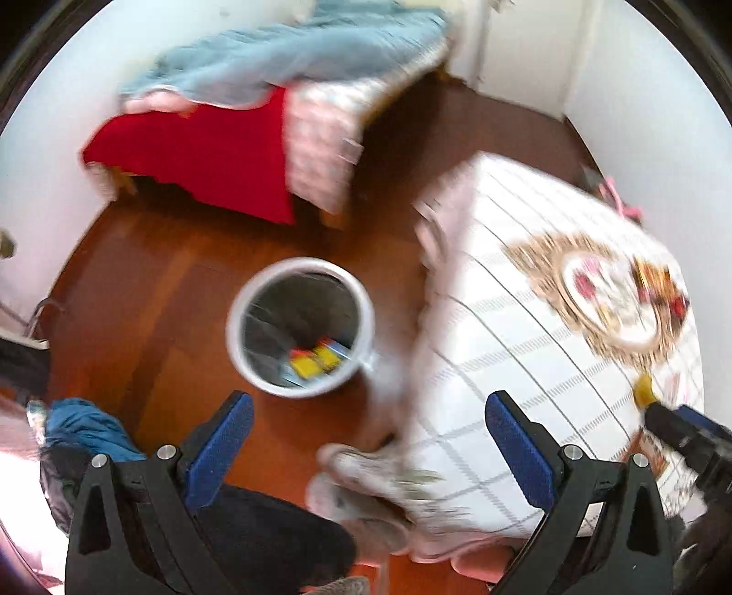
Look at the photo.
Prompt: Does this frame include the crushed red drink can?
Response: no

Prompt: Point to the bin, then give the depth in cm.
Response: (299, 327), 63cm

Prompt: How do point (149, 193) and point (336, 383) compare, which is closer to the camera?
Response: point (336, 383)

